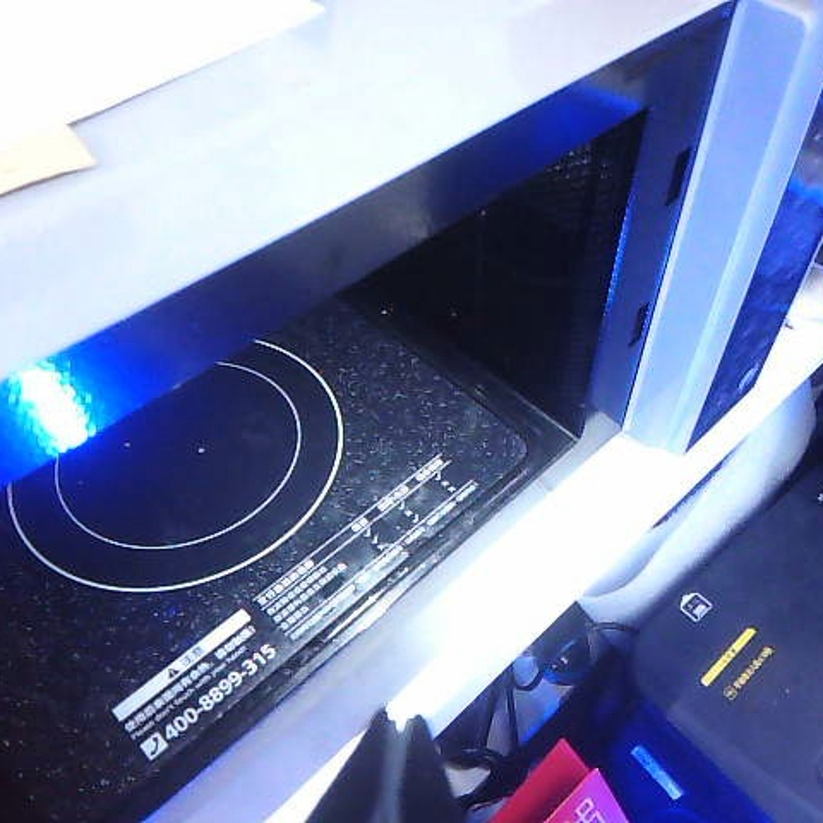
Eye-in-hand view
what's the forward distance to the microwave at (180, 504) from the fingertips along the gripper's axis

0.236 m.

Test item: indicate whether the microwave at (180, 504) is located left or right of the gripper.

Left.

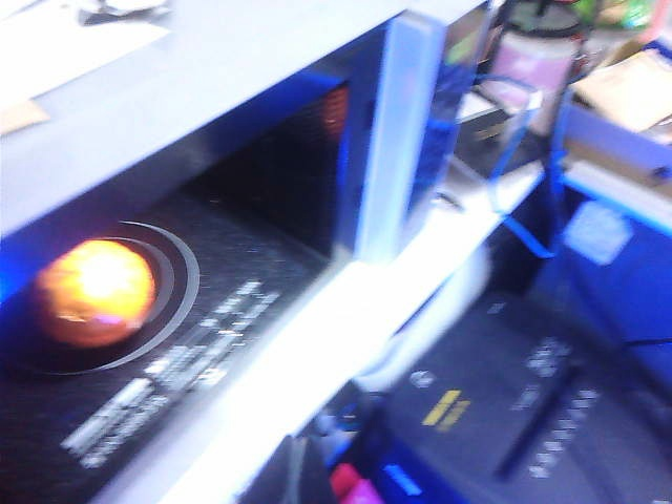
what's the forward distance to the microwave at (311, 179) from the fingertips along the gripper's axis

0.310 m.

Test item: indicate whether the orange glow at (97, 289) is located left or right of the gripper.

Left.

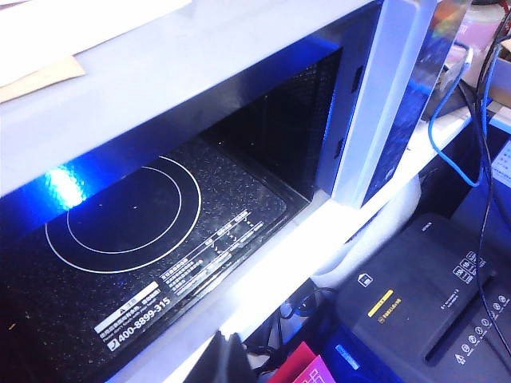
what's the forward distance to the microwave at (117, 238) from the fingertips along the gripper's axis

0.230 m.

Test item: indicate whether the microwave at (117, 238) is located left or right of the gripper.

Left.

